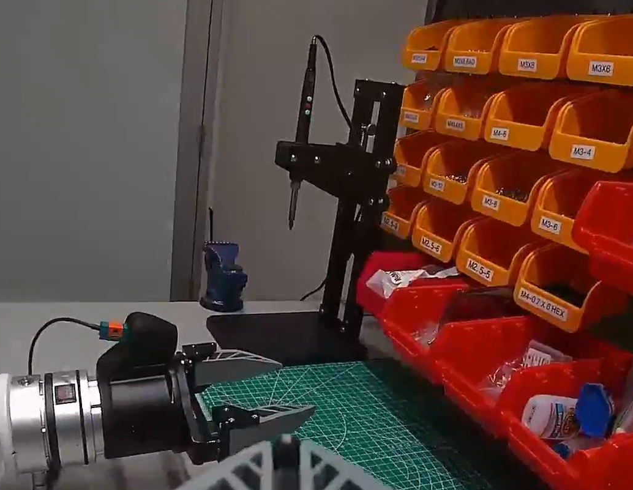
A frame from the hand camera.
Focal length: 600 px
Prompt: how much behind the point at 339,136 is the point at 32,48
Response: 2.0 feet

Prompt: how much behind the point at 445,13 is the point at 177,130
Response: 4.8 feet

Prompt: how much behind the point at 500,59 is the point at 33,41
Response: 4.6 feet

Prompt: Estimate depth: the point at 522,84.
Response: 2.3 feet

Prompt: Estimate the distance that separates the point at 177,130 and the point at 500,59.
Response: 6.1 feet

